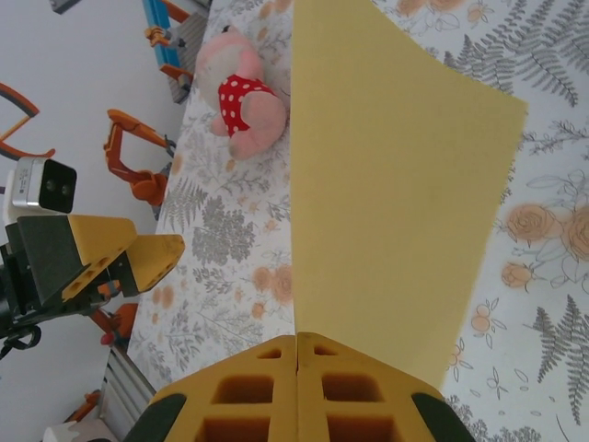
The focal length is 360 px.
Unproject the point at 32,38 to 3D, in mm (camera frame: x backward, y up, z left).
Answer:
(-574, 291, 420)

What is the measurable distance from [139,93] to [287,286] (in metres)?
0.516

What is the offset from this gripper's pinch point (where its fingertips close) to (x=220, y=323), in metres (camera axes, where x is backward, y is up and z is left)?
(-0.405, -0.108, 0.104)

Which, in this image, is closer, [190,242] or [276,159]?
[276,159]

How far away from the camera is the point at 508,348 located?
0.258m

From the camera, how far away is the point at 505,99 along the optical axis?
0.277m

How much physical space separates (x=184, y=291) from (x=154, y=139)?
0.333 meters

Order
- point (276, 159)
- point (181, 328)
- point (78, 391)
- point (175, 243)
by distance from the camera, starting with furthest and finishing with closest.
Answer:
point (78, 391), point (181, 328), point (276, 159), point (175, 243)

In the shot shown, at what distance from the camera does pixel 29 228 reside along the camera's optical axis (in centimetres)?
23.2

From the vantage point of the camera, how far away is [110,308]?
72.7 centimetres

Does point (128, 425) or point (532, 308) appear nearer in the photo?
point (532, 308)

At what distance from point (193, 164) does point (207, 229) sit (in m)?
0.135

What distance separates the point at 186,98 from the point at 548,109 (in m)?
0.674

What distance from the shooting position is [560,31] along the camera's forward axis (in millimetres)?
268

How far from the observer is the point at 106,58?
64.8 centimetres

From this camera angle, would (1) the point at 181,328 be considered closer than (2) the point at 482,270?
No

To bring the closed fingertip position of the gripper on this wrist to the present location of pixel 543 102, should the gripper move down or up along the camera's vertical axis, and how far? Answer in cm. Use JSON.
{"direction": "up", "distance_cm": 12.2}

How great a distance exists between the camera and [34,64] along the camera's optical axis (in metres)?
0.581

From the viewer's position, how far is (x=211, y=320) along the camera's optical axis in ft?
1.692

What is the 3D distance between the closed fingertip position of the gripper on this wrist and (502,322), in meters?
0.230

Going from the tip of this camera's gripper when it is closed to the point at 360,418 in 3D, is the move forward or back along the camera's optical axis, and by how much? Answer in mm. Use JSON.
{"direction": "back", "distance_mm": 35}

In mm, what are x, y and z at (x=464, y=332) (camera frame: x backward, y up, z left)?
(-280, -87, -131)

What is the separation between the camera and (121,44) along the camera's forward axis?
0.661 m

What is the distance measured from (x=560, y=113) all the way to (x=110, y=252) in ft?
1.086

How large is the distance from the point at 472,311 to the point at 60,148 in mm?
675

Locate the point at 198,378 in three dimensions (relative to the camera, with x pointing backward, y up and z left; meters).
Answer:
(-0.069, -0.030, 0.019)

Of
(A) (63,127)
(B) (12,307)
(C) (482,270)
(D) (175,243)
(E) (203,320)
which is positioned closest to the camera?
(B) (12,307)
